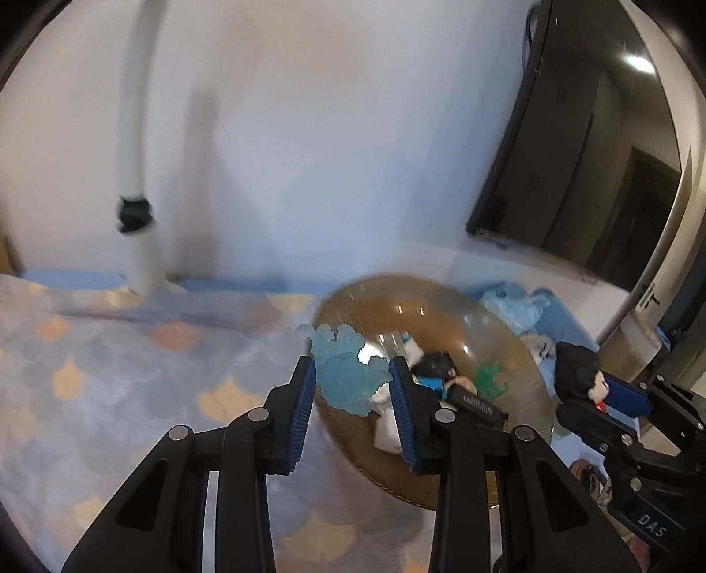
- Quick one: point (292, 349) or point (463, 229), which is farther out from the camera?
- point (463, 229)
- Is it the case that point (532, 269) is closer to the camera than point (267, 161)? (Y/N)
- N
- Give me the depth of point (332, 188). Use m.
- 0.306 m
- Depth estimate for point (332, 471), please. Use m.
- 0.192 m
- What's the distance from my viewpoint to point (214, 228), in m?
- 0.294 m
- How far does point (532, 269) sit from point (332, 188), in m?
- 0.470 m
